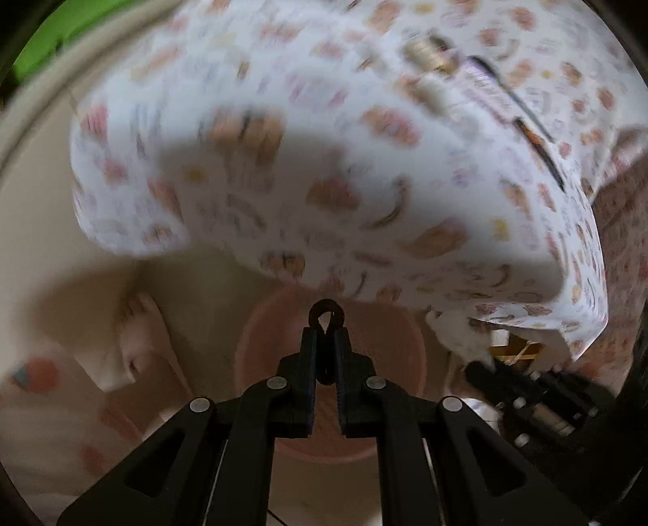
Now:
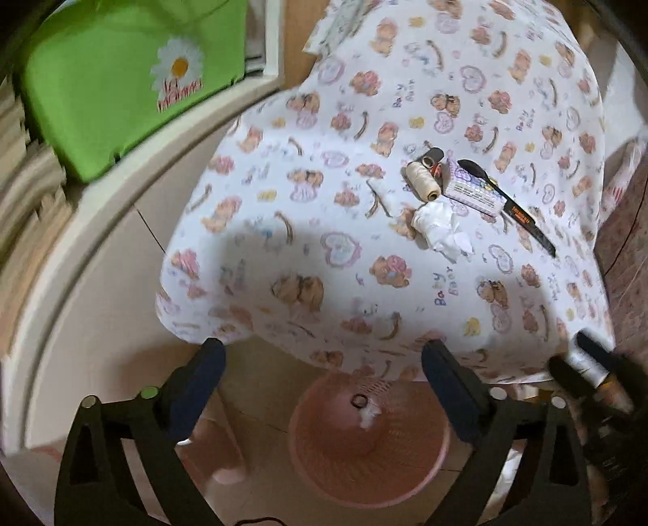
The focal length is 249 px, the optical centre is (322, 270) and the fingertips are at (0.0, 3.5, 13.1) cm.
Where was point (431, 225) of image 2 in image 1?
[443, 88]
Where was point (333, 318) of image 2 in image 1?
[297, 177]
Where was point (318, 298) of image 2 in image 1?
[272, 143]
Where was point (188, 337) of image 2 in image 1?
[115, 247]
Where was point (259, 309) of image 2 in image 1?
[185, 176]
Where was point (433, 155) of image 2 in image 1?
[441, 38]
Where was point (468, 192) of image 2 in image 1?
[480, 85]
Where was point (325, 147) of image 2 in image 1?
[304, 14]
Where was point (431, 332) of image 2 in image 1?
[450, 221]
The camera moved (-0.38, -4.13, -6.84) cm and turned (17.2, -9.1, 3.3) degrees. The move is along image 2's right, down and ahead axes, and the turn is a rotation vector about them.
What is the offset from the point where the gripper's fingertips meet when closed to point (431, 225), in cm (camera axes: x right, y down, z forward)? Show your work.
Same point in image 1: (443, 88)
Lens distortion: too large to triangulate
Depth ≈ 19.6 cm
Right of the camera ≈ 9.3 cm
Down from the camera ≈ -3.8 cm
From the fingertips = (right, down, depth) − fingertips = (9.3, -3.8, 19.6) − (0.0, 3.5, 13.1) = (9.3, -7.3, 6.5) cm
Between the fingers? no
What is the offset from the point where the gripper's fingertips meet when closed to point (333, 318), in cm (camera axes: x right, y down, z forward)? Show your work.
Same point in image 1: (297, 177)
Lens distortion: small
Corrected for the turn = (297, 177) rotated by (-17.2, 9.1, -3.3) degrees = (334, 256)
Parallax in y = 256 − 318 = -62 px
Pixels from centre = 256 − 270 = -14 px
Depth = (focal length × move down − pixels from centre × move ahead) / parallax = (249 × (-4.13) − (-14) × (-6.84)) / (-62) = (-1028.37 − 95.76) / (-62) = -1124.13 / (-62) = 18.1 cm
Right of the camera = (x − centre x) × depth / focal length = (333 − 322) × 18.1 / 249 = 0.8 cm
Down from the camera = (y − centre y) × depth / focal length = (318 − 270) × 18.1 / 249 = 3.5 cm
From the fingertips = (right, down, depth) − fingertips = (0.8, 3.5, 18.1) − (0.0, 3.5, 13.1) = (0.8, 0.0, 5.0) cm
Between the fingers? no
